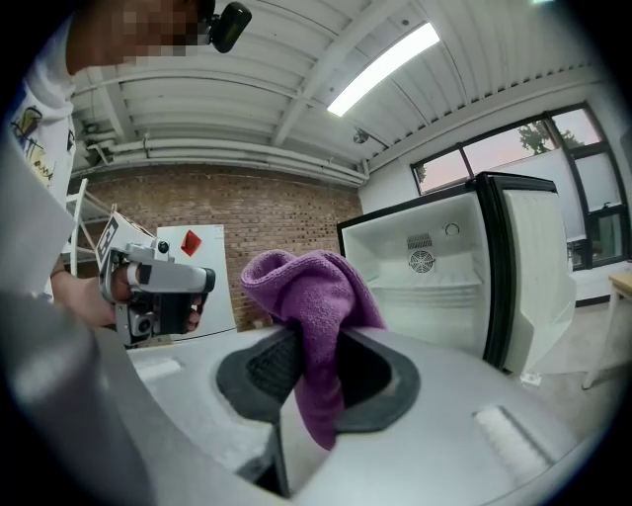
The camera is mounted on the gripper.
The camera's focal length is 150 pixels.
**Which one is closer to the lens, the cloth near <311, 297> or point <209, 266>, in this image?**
the cloth near <311, 297>

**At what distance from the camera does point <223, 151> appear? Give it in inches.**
50.8 in

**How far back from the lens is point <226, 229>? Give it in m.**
1.510 m

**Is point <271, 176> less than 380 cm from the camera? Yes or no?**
yes

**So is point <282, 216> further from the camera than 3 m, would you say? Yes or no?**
no

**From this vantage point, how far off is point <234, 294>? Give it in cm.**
148.0 cm

